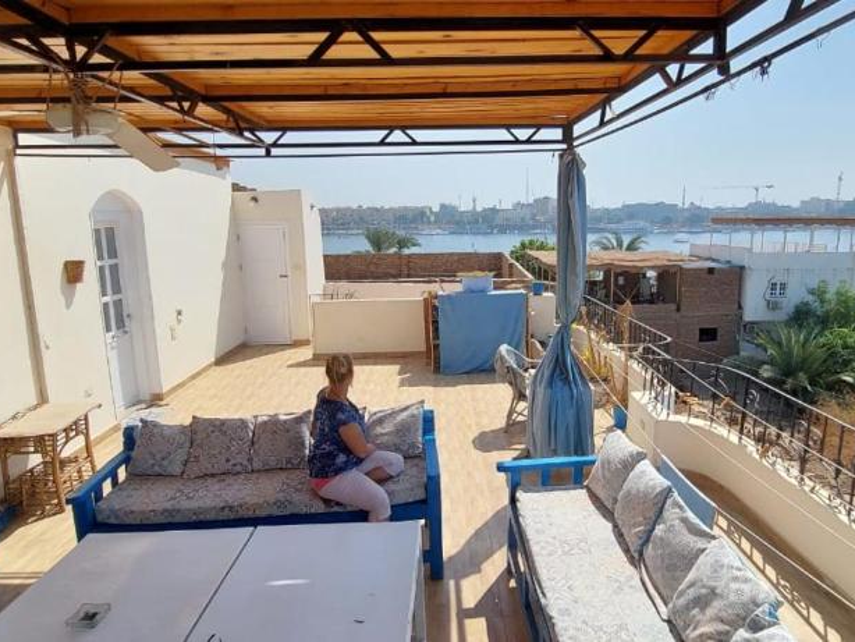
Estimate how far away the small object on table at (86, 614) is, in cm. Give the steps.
Edge pixels: (66, 624), (111, 605)
Real span ≈ 16.6 cm
Span in the image = √((111 - 66)² + (624 - 605)²) = 49 px
Focal length ≈ 610 px
Distance from the camera = focal length · real span / span in the image = 610 · 16.6 / 49 = 206.7 cm
